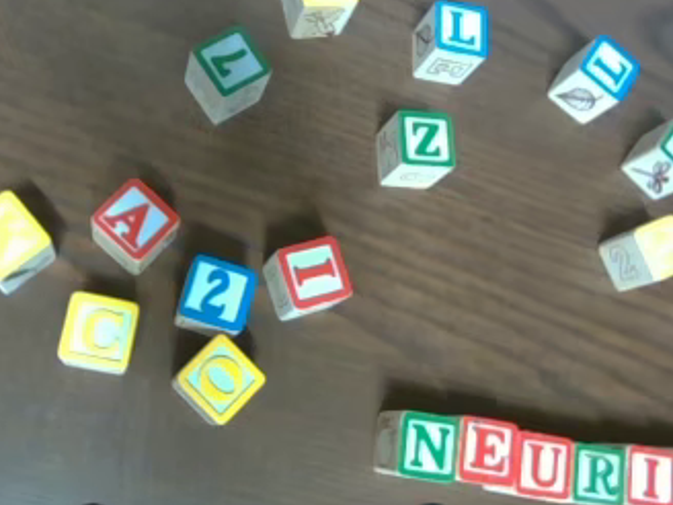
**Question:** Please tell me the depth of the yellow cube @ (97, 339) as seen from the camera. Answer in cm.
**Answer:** 28.7

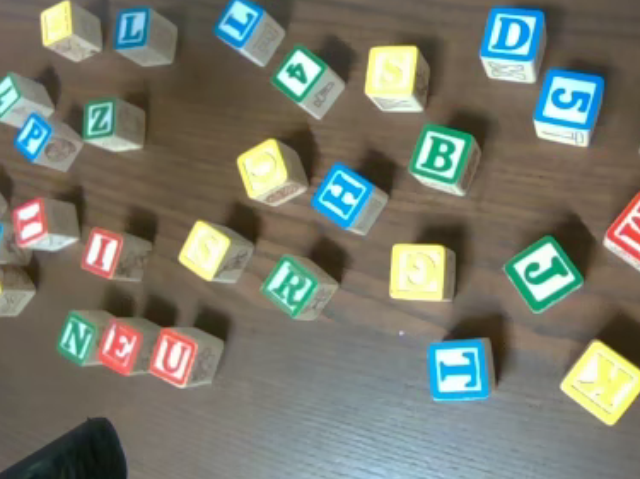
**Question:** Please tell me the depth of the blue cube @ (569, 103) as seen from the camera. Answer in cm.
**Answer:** 28.9

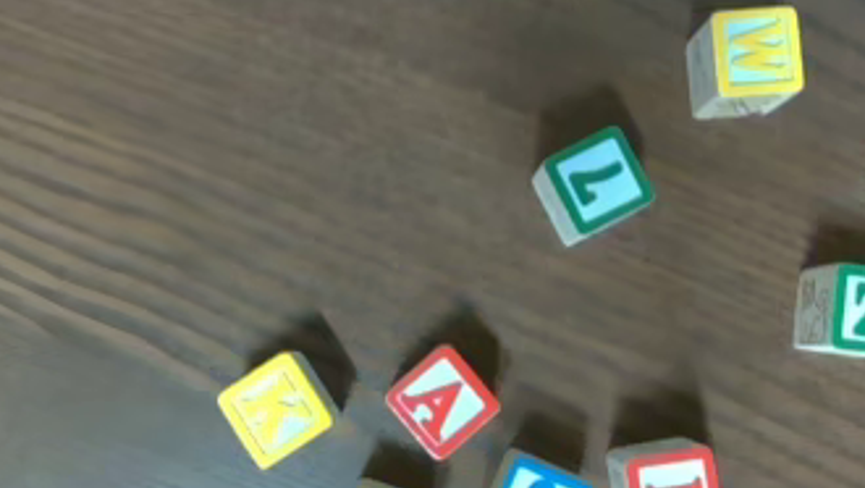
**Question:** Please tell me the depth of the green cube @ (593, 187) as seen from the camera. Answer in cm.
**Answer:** 29.4

